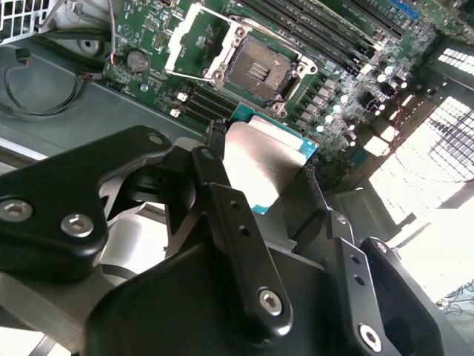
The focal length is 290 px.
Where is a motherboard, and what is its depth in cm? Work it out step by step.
Pixel: (318, 67)
Opposite edges: (109, 81), (409, 81)
Apparent span = 409 - 109 = 300 px
Physical span ~ 31.4 cm
Depth = focal length * physical span / apparent span = 290 * 31.4 / 300 = 30.4 cm
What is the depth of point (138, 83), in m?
0.312
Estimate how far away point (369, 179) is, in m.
0.330
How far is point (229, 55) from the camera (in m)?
0.289
